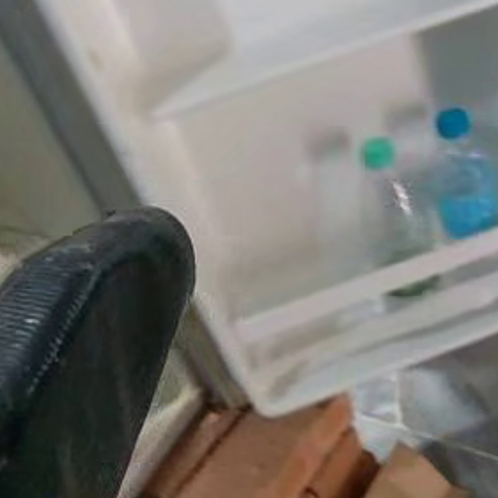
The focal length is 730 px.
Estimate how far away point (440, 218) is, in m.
0.695
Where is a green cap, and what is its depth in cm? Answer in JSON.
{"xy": [378, 153], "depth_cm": 63.9}
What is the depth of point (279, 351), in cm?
69.6
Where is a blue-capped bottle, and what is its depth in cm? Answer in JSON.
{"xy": [465, 181], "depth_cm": 67.7}
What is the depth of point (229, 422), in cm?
84.8
